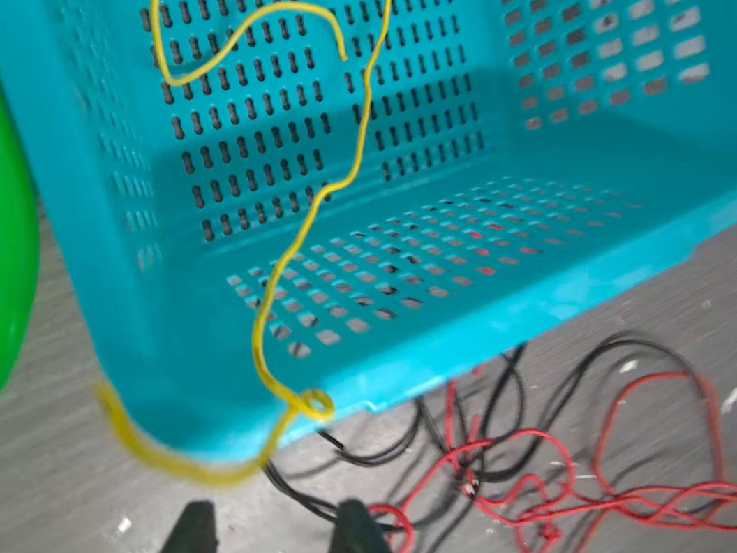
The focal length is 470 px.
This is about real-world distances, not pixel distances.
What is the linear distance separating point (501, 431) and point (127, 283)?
0.254 meters

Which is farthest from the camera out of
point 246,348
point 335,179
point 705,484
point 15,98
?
point 705,484

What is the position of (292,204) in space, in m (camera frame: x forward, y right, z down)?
(0.223, -0.037, -0.033)

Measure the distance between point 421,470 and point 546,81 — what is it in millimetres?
203

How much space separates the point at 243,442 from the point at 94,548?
0.452 ft

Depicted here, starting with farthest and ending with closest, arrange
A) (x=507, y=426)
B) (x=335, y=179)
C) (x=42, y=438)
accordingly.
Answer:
(x=507, y=426) → (x=335, y=179) → (x=42, y=438)

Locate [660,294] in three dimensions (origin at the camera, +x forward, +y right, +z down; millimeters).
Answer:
(364, 188, 11)

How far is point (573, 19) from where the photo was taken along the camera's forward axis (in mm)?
245

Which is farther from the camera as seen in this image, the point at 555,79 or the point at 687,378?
the point at 687,378

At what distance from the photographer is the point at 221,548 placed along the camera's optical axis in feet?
0.712

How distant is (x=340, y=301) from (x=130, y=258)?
0.078 m

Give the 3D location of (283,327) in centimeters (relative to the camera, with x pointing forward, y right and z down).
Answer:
(15.0, -2.8, 1.5)

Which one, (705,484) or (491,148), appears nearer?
(491,148)

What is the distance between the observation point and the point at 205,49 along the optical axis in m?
0.195

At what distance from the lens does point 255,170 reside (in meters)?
0.210

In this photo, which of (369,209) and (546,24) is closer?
(369,209)

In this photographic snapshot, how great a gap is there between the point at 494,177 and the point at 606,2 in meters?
0.083

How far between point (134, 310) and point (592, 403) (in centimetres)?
31.2

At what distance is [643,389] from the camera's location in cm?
36.0

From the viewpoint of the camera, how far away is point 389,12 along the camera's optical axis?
0.779 feet

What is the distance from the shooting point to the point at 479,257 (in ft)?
0.604

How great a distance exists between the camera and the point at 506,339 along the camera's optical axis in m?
0.156

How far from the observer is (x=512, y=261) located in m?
0.178
